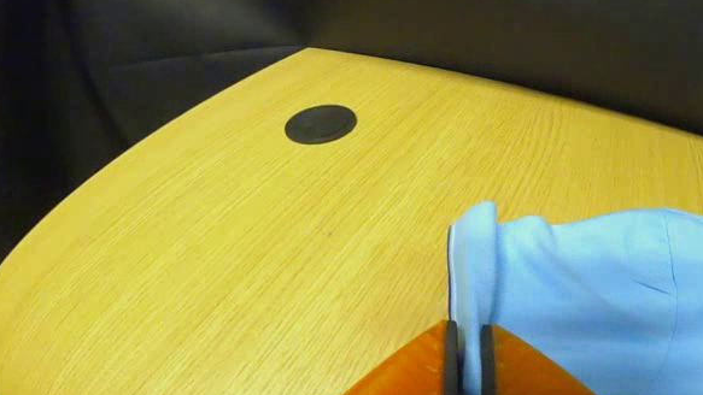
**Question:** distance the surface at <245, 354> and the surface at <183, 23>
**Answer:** approx. 0.405 m

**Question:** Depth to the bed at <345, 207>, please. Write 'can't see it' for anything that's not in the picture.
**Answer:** can't see it

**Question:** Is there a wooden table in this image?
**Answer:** yes

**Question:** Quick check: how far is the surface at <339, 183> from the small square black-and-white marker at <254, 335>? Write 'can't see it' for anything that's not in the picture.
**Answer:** can't see it

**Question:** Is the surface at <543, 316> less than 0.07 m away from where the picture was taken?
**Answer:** no

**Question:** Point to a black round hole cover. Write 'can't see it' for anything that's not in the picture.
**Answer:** <320, 123>

